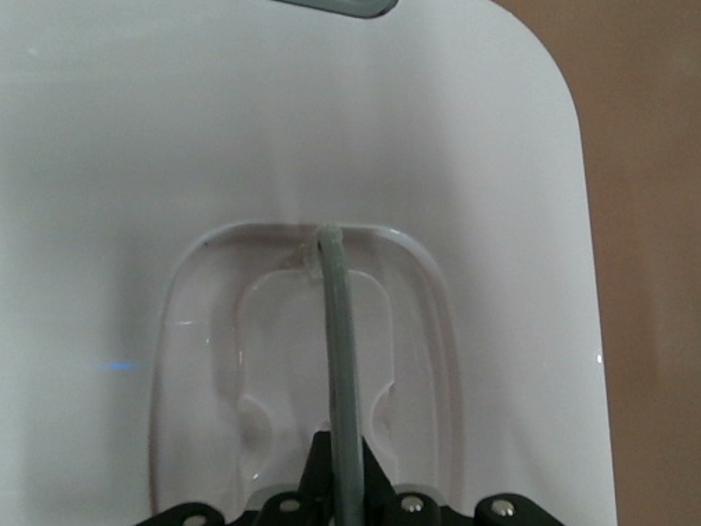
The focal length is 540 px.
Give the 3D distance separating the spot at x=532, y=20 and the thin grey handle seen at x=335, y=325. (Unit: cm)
38.0 cm.
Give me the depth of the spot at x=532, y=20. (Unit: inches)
16.5 in.
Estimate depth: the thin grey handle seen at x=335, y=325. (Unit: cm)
14.1 cm.
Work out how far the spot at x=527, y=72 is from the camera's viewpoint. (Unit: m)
0.212 m.
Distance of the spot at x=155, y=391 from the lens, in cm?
15.9 cm.
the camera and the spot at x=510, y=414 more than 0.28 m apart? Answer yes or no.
No.
